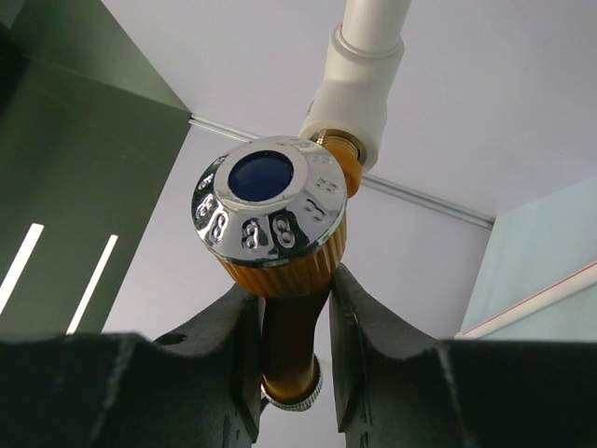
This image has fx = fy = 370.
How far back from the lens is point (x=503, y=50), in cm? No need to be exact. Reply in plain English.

Roughly 44 centimetres from the viewpoint.

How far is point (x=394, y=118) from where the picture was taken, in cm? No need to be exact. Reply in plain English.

Close to 70 centimetres.

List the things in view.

black gripper fingers, brass-coloured tap, chrome knob with blue centre, white pipe fitting, pale wall, dark green panel

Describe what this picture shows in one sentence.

A dark gripper is close to a brass-coloured tap with a shiny, blue-centred knob, joined to a white pipe fitting against pale surfaces.

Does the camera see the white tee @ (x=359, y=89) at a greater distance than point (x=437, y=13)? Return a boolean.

false

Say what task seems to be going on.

gripping or handling a tap

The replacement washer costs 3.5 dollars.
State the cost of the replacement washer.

3.5 dollars

